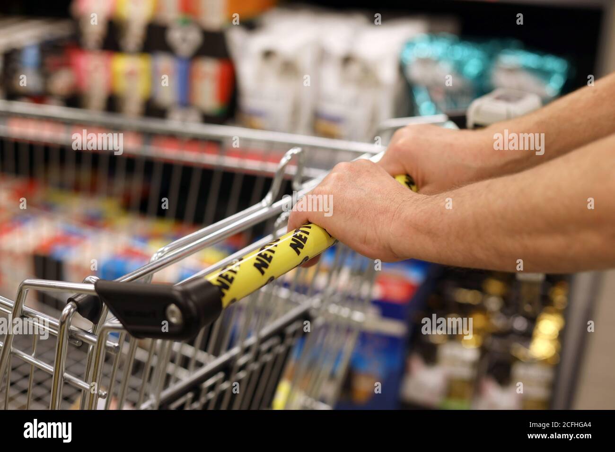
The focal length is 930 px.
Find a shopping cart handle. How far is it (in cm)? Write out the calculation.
Position in the image: (215, 286)
Edges: (121, 320), (416, 190)
Size in pixels = sqrt((416 - 121)^2 + (320 - 190)^2) = 322 px
Real size: about 30.2 cm
Depth = focal length * real size / size in pixels = 930 * 30.2 / 322 = 87.2 cm
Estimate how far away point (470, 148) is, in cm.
123.8
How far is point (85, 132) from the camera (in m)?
2.102
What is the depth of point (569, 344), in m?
1.960
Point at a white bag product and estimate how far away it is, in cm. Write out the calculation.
Position in the image: (363, 79)
Edges: (334, 136), (391, 21)
Size in pixels = sqrt((391 - 334)^2 + (136 - 21)^2) = 128 px
Real size: about 27.7 cm
Depth = focal length * real size / size in pixels = 930 * 27.7 / 128 = 201.3 cm
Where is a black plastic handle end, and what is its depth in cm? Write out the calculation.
Position in the image: (162, 307)
Edges: (99, 296), (221, 311)
Size in pixels = sqrt((221 - 99)^2 + (311 - 296)^2) = 123 px
Real size: about 11.3 cm
Depth = focal length * real size / size in pixels = 930 * 11.3 / 123 = 85.4 cm
